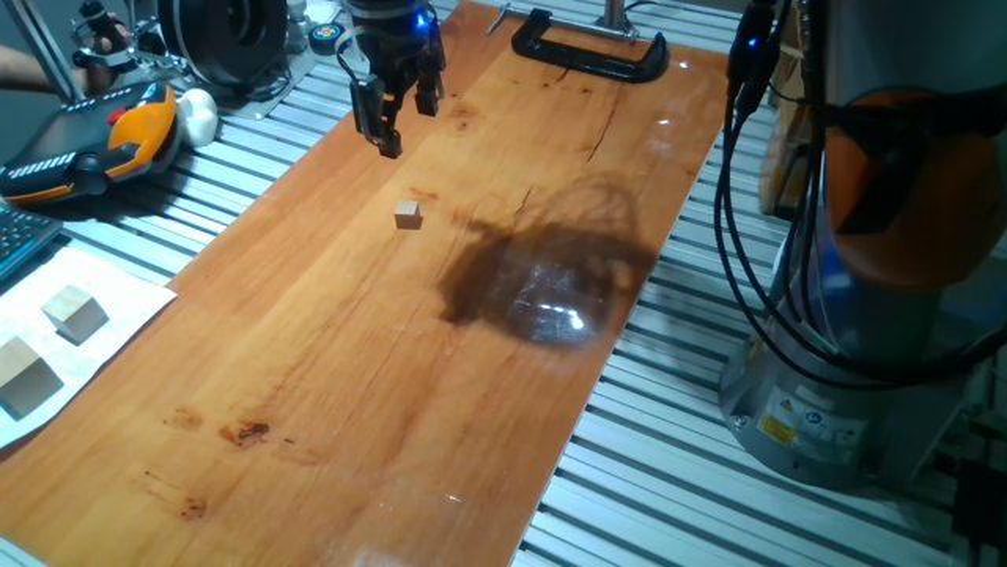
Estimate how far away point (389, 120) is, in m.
0.78
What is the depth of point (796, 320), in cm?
68.3
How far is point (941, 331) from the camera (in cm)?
65.4
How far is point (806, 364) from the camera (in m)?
0.68
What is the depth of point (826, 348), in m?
0.66
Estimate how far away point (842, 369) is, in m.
0.66
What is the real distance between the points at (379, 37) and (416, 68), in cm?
7.3
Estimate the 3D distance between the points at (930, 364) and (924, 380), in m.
0.02
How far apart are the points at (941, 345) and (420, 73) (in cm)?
58.5
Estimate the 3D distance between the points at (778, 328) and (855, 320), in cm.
7.0
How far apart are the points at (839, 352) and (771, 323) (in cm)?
7.2
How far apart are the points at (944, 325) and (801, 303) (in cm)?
12.2
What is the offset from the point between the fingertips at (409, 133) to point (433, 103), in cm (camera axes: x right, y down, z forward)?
2.7, -3.7, 0.8
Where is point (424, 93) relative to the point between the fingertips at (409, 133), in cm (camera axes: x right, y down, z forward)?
1.6, -4.7, 0.5
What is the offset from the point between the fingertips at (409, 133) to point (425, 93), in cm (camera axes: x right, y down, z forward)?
1.8, -4.7, 0.3
